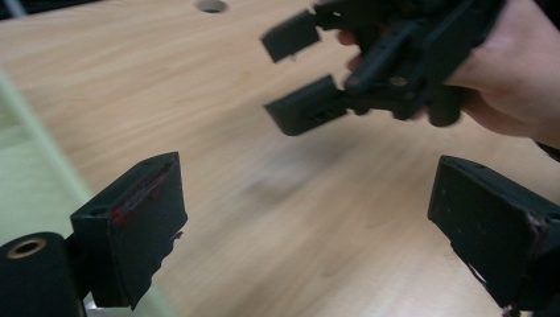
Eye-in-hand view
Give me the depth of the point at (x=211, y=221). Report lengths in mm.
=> 228
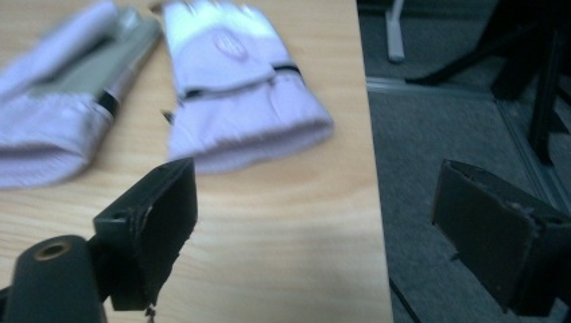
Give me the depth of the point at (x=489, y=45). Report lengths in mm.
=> 1097
